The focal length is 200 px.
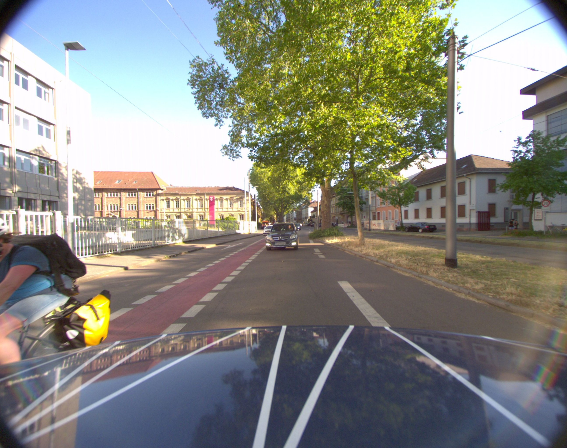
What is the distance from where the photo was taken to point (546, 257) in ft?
28.9

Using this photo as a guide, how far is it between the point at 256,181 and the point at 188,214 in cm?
2253

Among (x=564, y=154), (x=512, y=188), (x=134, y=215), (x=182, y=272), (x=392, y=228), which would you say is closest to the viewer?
(x=182, y=272)

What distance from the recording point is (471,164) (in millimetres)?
28863

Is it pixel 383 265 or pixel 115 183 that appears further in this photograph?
pixel 115 183

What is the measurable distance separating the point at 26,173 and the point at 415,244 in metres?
40.4

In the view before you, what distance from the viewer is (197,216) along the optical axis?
54943 mm

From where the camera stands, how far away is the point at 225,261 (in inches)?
358

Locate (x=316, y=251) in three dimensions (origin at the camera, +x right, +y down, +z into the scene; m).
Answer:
(1.83, 1.41, 11.35)

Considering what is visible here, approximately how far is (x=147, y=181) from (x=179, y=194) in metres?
10.3

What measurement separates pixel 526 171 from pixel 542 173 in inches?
39.7

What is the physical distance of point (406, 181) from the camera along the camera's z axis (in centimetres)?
3398

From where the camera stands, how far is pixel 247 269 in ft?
24.0

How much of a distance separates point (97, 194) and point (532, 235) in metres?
80.1

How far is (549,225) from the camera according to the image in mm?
19736

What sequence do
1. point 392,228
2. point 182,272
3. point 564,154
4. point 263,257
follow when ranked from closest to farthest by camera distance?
point 182,272, point 263,257, point 564,154, point 392,228

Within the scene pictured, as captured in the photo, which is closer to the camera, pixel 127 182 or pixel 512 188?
pixel 512 188

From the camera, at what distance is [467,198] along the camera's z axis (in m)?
27.7

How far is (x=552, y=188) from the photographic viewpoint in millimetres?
15957

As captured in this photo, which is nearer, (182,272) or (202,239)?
(182,272)

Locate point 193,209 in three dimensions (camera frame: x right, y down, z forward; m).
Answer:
(-25.03, -4.62, 54.97)

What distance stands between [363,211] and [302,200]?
18.6 meters

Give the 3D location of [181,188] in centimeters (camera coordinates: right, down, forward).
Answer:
(-2981, -1081, 5762)
